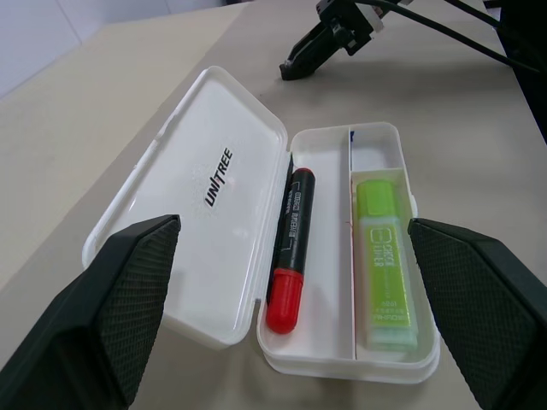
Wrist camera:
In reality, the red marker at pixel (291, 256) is 2 centimetres wide.
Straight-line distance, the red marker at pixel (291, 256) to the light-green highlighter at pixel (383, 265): 5 centimetres.
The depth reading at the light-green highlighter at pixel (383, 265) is 20 centimetres.
